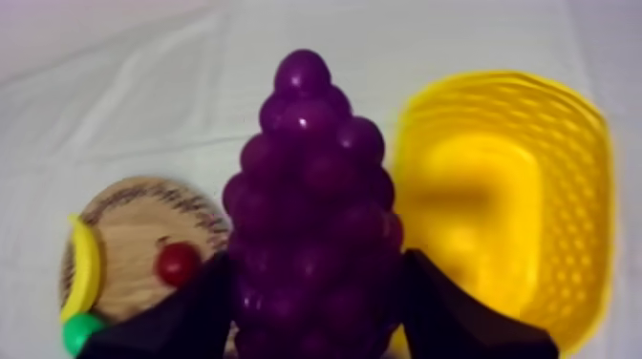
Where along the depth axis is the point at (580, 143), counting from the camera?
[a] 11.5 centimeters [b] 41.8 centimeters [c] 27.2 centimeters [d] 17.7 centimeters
c
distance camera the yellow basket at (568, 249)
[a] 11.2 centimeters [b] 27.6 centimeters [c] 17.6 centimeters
b
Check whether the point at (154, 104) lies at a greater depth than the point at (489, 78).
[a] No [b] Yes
b
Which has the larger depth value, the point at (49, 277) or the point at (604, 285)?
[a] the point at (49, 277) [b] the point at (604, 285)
a
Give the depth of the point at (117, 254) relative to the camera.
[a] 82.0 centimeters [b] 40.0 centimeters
b
